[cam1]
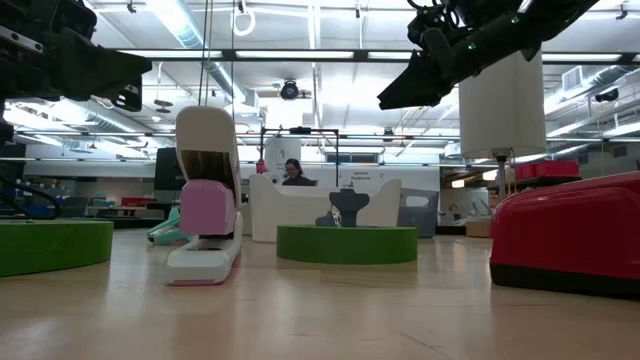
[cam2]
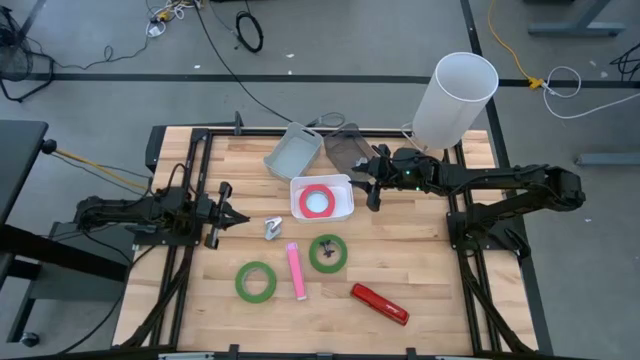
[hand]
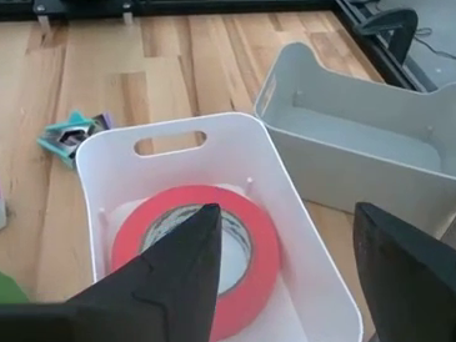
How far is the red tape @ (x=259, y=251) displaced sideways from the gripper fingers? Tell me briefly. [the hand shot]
Roughly 0.7 cm left for the red tape @ (x=259, y=251).
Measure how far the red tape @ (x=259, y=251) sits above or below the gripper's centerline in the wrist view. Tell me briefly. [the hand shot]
Estimate: 11.6 cm down.
